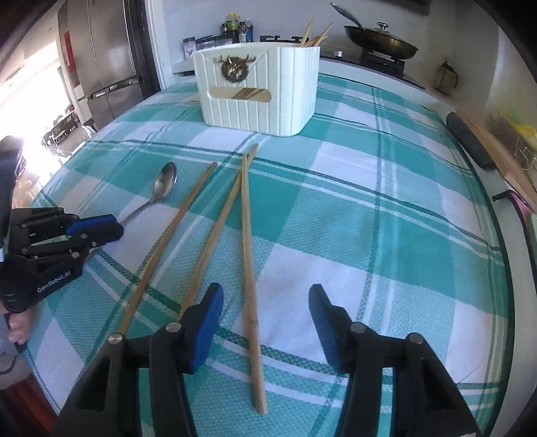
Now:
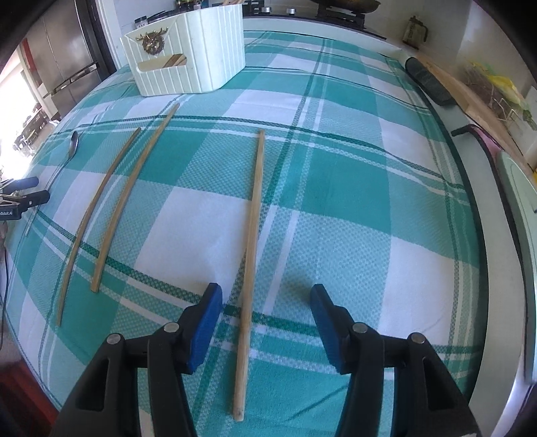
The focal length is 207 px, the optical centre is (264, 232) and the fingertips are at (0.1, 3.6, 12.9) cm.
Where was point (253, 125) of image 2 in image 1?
[344, 186]
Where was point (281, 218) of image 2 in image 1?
[382, 287]
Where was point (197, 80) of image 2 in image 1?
[277, 121]
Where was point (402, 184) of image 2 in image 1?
[460, 251]
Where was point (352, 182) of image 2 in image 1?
[428, 252]
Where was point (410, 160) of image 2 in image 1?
[464, 228]
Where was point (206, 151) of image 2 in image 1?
[304, 208]
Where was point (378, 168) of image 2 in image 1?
[443, 238]
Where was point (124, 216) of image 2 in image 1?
[212, 268]
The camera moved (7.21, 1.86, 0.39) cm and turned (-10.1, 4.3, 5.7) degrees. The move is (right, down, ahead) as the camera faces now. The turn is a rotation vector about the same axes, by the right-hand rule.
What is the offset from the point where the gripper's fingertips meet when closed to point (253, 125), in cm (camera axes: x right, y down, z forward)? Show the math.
Same point in image 1: (344, 186)
Lens distortion: too large to triangulate
Estimated depth ~ 19.0 cm
Right of the camera ~ -1.1 cm
Down from the camera ~ -10.9 cm
Offset = (right, down, depth) - fingertips = (-1.1, -10.9, 19.0) - (0.1, 3.6, 12.9) = (-1.2, -14.5, 6.1) cm
If I closed now, would that point be between the fingertips? no
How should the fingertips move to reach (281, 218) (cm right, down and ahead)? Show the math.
Same point in image 1: (382, 287)
Lens distortion: too large to triangulate
Estimated depth ~ 14.6 cm
Right of the camera = (x - centre x) * depth / focal length = (281 - 264) * 14.6 / 207 = 1.2 cm
Down from the camera = (y - centre y) * depth / focal length = (218 - 232) * 14.6 / 207 = -1.0 cm
Offset = (right, down, depth) - fingertips = (1.2, -1.0, 14.6) - (0.1, 3.6, 12.9) = (1.1, -4.6, 1.7) cm
If I closed now, would that point be between the fingertips? no
